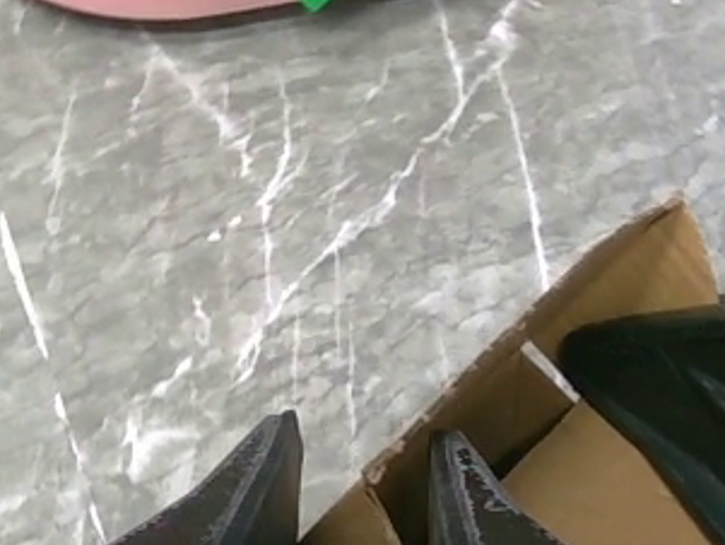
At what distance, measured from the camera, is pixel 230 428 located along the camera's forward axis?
12.17 inches

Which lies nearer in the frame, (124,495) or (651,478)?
(651,478)

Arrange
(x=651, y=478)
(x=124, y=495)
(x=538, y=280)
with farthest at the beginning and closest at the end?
1. (x=538, y=280)
2. (x=124, y=495)
3. (x=651, y=478)

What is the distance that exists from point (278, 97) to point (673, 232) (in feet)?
0.782

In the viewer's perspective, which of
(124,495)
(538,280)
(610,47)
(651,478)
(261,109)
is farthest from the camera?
(610,47)

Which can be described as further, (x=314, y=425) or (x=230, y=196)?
(x=230, y=196)

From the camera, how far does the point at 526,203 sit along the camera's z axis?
0.383m

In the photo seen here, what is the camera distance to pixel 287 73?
406mm

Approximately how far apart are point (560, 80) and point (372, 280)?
0.481 feet

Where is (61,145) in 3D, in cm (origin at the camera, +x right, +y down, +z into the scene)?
(-11.4, -4.8, 36.8)

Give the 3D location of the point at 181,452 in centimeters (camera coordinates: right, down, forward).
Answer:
(-5.8, 5.8, 30.2)

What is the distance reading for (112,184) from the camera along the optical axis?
361 millimetres

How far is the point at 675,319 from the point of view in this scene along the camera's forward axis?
192 mm

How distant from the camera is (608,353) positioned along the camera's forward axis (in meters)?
0.207

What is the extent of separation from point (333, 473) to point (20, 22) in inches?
9.26

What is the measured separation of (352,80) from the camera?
410 mm

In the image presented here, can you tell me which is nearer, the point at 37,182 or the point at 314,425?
the point at 314,425

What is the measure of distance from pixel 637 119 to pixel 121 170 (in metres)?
0.223

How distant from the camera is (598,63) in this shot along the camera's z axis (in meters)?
0.439

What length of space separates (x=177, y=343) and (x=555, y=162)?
6.95 inches

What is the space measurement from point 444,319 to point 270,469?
0.752ft

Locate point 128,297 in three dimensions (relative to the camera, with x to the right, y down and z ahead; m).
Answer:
(-0.081, 0.009, 0.333)

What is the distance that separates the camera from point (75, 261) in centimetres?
33.8
